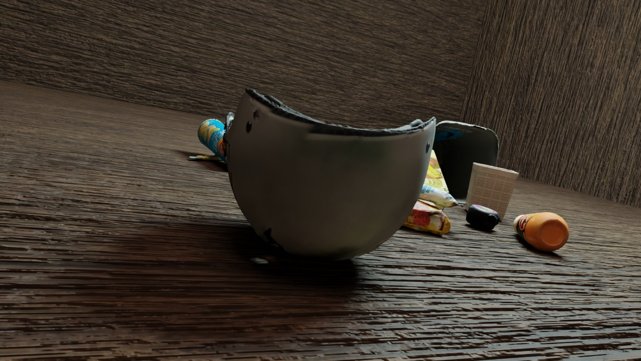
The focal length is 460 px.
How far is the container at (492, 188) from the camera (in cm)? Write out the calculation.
Opposite edges: (517, 172), (501, 220)
True span ~ 11.4 cm
Span in pixels = sqrt((517 - 501)**2 + (220 - 172)**2) = 51 px
Depth = focal length * true span / span in pixels = 460 * 11.4 / 51 = 102.8 cm
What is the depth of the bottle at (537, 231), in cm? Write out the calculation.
Opposite edges: (514, 231), (569, 231)
True span ~ 9.8 cm
Span in pixels = 569 - 514 = 55 px
Depth = focal length * true span / span in pixels = 460 * 9.8 / 55 = 82.0 cm
